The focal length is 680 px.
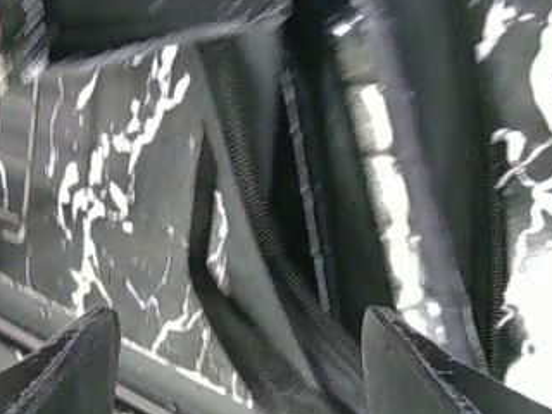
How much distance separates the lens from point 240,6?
0.656 ft

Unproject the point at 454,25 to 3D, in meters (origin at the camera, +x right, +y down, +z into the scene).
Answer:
(0.068, -0.069, 0.262)

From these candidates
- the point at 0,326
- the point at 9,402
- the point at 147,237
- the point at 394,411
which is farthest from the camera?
the point at 0,326

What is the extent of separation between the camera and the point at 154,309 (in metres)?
0.35

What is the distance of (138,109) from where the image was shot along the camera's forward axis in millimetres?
334

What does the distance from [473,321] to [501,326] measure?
0.02 m

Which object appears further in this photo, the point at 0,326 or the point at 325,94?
the point at 0,326

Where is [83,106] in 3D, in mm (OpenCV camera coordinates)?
(-100, -52, 350)

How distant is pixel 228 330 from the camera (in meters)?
0.25

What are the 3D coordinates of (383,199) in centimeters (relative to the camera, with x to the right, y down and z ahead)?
(4.0, -0.3, 25.5)

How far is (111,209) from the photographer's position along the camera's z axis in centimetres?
35.2

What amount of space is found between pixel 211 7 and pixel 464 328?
145 millimetres

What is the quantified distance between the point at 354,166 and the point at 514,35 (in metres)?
0.07

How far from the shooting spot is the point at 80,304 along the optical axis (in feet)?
1.23

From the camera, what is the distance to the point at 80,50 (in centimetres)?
17.7

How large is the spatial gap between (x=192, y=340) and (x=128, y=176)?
0.09 m

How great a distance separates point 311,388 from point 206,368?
112 millimetres

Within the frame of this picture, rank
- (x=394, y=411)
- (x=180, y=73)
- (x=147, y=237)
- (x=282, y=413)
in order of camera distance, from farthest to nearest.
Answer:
(x=147, y=237)
(x=180, y=73)
(x=282, y=413)
(x=394, y=411)

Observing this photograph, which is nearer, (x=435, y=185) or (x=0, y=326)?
(x=435, y=185)

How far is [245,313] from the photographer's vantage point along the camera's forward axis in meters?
0.25

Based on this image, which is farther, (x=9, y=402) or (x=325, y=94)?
(x=325, y=94)

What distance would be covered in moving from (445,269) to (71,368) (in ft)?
0.57

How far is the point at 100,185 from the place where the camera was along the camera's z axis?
13.90 inches
